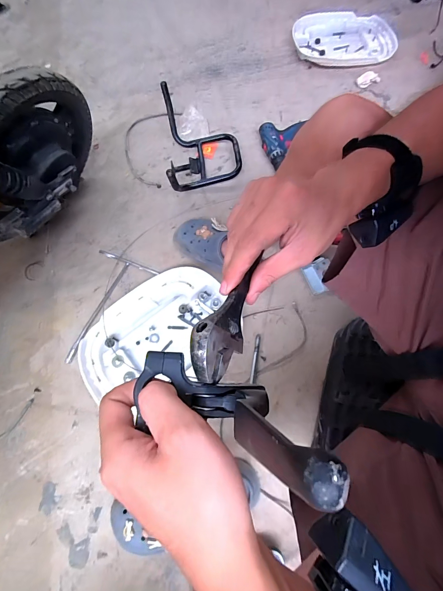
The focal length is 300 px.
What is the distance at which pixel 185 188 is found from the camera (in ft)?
2.700

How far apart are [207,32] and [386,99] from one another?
0.793 meters

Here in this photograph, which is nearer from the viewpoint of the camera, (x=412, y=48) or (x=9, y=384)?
(x=9, y=384)

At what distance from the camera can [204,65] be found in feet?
3.386

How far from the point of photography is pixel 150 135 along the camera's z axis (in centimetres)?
92.3

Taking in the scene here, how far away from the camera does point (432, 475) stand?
0.314 m

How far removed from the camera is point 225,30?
1.206 m

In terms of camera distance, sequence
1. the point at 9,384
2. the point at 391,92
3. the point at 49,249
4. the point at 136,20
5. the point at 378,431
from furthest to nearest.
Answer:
the point at 136,20, the point at 391,92, the point at 49,249, the point at 9,384, the point at 378,431

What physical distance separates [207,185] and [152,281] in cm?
33.9

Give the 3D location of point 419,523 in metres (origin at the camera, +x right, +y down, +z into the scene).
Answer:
(0.180, 0.207, 0.289)

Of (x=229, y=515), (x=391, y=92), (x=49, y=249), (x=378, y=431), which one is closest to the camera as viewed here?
(x=229, y=515)

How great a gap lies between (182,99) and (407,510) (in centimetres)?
111.4

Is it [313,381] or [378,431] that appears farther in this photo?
[313,381]

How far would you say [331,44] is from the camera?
107.3 cm

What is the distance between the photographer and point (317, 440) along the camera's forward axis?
24.10 inches

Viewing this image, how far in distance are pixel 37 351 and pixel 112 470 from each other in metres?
0.646

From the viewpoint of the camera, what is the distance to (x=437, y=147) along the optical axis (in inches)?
11.85

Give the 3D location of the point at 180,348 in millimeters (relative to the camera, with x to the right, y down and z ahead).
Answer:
(-93, 118, 679)

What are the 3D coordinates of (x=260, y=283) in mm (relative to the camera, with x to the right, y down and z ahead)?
(32, -11, 249)

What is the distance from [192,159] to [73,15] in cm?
83.3

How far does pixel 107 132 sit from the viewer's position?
0.922 metres

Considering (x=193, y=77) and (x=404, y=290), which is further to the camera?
(x=193, y=77)
